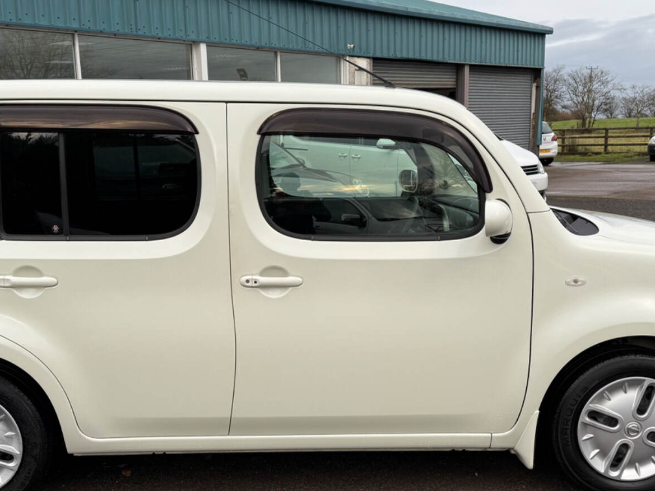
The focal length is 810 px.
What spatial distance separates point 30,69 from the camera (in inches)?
462

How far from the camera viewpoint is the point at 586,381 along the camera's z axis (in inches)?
139

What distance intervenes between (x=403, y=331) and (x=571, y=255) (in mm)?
797

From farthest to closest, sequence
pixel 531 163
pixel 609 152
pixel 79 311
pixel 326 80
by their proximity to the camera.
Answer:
pixel 609 152
pixel 326 80
pixel 531 163
pixel 79 311

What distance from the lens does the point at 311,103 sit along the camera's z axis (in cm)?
344

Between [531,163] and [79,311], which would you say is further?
[531,163]

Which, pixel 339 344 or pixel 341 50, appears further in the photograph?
pixel 341 50

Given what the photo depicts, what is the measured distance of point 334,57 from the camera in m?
17.2

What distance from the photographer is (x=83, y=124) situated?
3348 millimetres

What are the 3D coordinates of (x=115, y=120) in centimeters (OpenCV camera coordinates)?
(-88, -52, 336)

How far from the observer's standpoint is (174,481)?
386cm

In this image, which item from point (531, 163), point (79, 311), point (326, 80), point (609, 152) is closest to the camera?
point (79, 311)

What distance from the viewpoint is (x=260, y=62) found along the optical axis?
601 inches

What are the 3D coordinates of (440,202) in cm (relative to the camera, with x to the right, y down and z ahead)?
(49, -18, 353)

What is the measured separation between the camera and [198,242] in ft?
11.0

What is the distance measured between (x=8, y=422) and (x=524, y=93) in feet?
75.6

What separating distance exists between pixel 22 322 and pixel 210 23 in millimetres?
11437

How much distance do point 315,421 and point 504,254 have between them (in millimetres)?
1094

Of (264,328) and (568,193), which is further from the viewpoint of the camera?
(568,193)

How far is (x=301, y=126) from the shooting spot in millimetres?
3417

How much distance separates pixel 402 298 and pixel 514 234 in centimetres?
55

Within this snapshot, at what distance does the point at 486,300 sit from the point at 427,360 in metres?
0.36

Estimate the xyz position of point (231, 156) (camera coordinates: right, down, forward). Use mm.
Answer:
(-401, -368, 3370)
